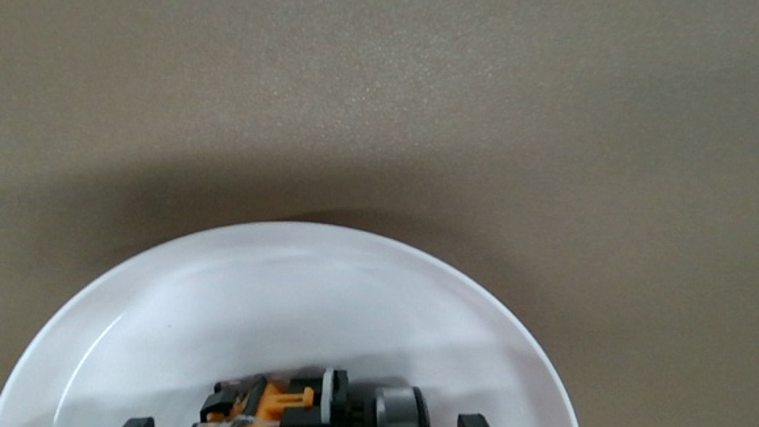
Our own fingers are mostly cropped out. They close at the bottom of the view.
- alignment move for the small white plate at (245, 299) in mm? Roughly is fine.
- Left 18 mm, up 41 mm.
